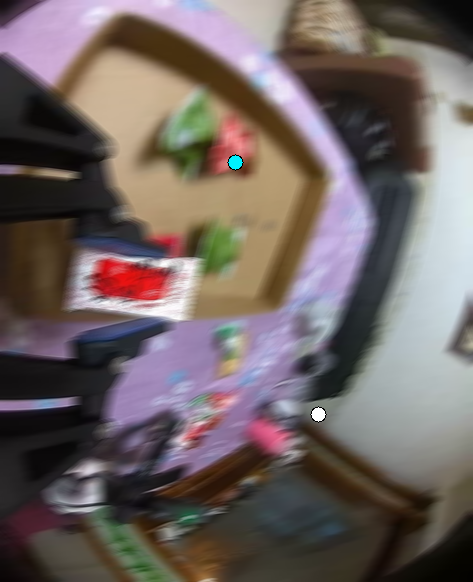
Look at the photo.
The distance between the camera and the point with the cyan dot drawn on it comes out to 0.15 m.
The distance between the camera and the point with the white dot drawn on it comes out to 1.68 m.
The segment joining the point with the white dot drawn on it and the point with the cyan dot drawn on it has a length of 2.17 m.
